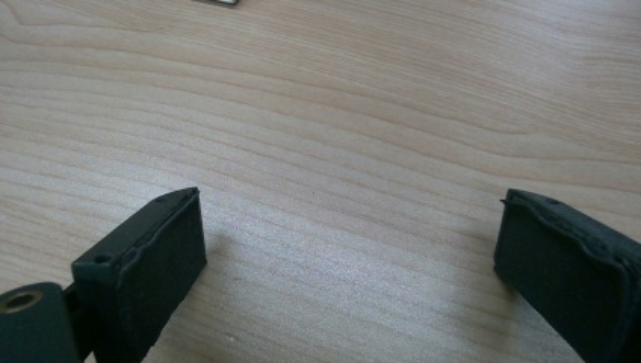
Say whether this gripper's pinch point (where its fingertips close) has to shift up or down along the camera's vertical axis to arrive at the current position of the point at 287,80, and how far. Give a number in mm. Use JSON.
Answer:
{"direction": "up", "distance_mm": 47}

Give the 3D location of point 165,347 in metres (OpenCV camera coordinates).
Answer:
(-0.042, 0.046, 0.090)

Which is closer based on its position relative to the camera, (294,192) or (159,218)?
(159,218)

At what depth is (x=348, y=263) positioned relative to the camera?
100 millimetres

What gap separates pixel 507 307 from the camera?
94 millimetres

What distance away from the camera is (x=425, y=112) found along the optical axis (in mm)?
124

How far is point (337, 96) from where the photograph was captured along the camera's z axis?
0.128 metres

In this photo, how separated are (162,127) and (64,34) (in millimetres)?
75

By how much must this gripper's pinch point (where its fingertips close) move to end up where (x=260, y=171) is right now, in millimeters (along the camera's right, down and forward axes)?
(-29, -10, 1)

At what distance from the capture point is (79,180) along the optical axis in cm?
11.3

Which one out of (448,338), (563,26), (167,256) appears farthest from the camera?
(563,26)

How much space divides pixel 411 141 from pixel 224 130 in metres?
0.069

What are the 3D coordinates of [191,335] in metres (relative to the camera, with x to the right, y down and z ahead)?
(-0.036, 0.043, 0.091)

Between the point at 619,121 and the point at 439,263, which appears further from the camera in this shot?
the point at 619,121

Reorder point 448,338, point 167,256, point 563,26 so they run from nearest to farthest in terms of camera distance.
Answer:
point 167,256 → point 448,338 → point 563,26

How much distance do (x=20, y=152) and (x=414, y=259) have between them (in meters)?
0.143

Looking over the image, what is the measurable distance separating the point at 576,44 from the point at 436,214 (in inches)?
4.14

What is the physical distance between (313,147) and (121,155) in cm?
6.9

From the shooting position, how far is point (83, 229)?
0.105 m

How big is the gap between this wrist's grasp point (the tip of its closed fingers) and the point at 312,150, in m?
0.022

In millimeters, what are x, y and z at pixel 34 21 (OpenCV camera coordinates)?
(-130, -73, 149)

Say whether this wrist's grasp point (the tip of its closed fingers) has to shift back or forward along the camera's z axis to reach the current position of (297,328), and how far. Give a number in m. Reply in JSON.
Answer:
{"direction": "back", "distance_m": 0.021}

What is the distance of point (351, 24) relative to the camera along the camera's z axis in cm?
14.6

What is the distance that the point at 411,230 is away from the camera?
0.341ft

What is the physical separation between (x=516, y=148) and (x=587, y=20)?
0.083 metres

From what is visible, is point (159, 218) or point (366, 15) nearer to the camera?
point (159, 218)

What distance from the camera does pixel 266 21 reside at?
14.7 centimetres
